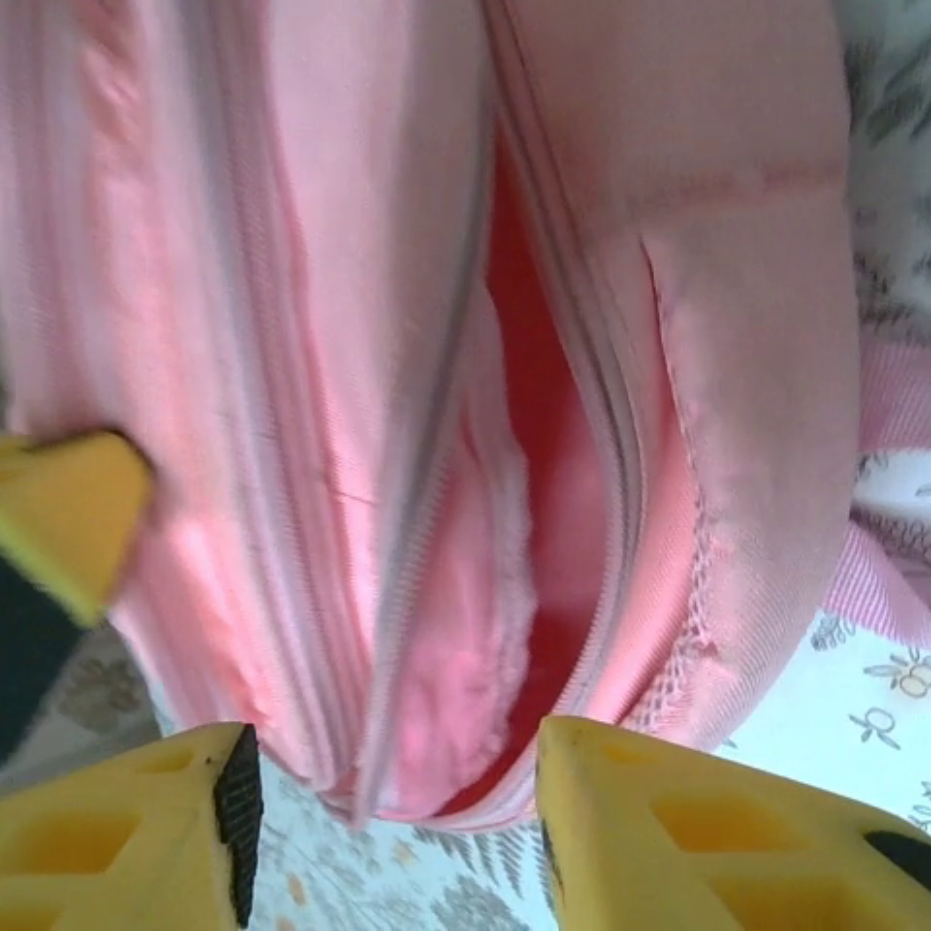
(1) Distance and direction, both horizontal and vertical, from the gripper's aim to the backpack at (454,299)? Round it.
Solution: 1 centimetre to the right; 5 centimetres up
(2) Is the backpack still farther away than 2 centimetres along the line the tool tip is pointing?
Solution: yes
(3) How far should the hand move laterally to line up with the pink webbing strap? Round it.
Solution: 12 centimetres to the right
